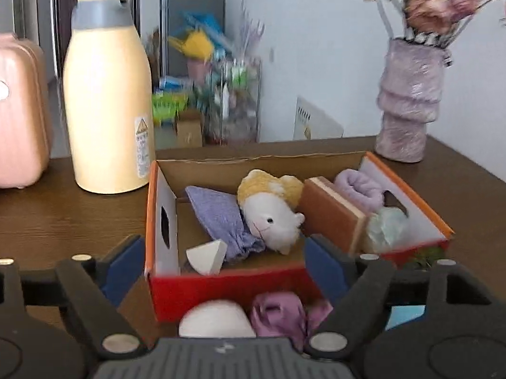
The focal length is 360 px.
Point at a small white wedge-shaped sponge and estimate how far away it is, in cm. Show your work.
Position in the image: (206, 257)
Edges: (190, 265), (226, 252)
Span in pixels = √((226 - 190)² + (265 - 252)²) = 38 px
Real span ≈ 4.1 cm
Distance from the camera = focal length × real span / span in pixels = 360 × 4.1 / 38 = 38.8 cm
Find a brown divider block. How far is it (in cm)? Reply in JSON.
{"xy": [333, 215], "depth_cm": 40.1}
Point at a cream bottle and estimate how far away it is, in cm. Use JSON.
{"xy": [108, 101], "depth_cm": 48.1}
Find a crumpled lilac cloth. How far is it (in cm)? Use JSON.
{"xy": [224, 215], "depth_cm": 42.5}
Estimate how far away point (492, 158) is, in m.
0.627
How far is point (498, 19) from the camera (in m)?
0.553
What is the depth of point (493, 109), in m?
0.613
